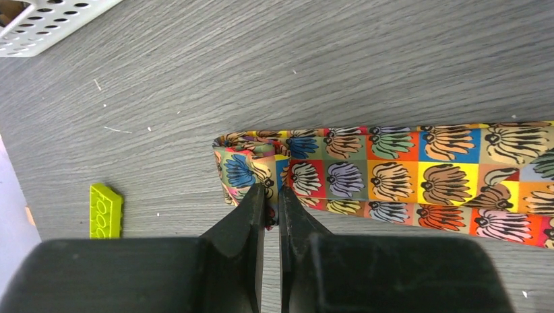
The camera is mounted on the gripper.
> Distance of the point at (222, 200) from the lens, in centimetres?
Around 20.3 centimetres.
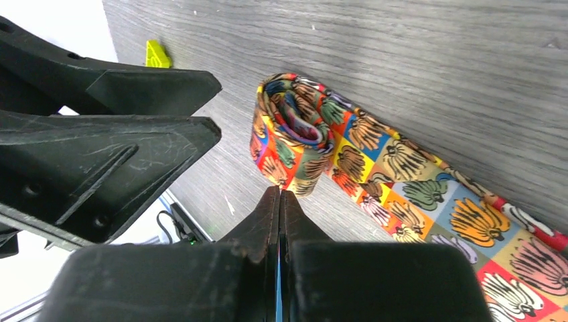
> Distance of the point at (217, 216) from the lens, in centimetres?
Around 35.9 centimetres.
